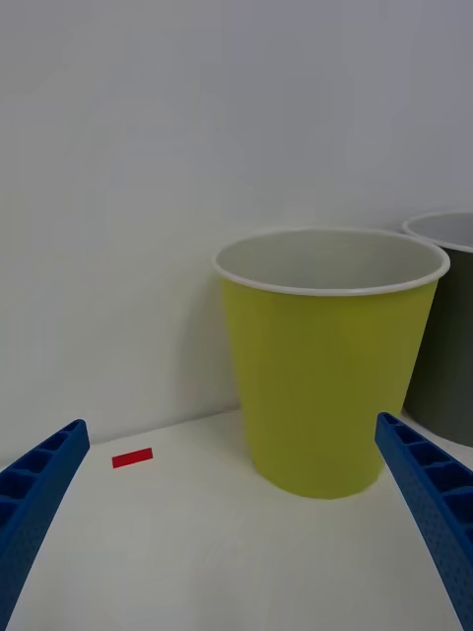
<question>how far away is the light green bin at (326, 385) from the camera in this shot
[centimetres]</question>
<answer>31.5</answer>
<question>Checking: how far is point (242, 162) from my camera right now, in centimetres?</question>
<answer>40.3</answer>
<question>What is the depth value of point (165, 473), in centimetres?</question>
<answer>42.3</answer>
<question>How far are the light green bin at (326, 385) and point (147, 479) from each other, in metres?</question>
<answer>0.231</answer>
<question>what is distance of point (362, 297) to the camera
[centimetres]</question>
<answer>27.1</answer>
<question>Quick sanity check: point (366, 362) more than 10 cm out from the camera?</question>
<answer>yep</answer>
